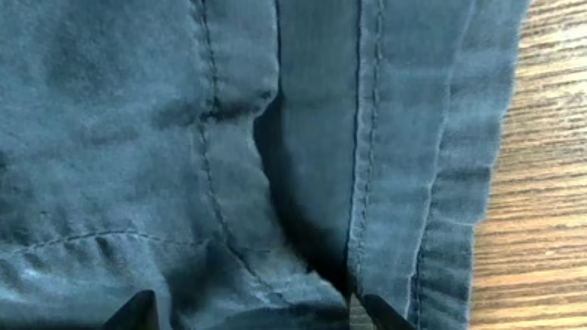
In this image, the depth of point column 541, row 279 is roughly 105 mm.
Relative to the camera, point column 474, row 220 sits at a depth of 93 mm.
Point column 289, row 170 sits 86 mm from the camera.
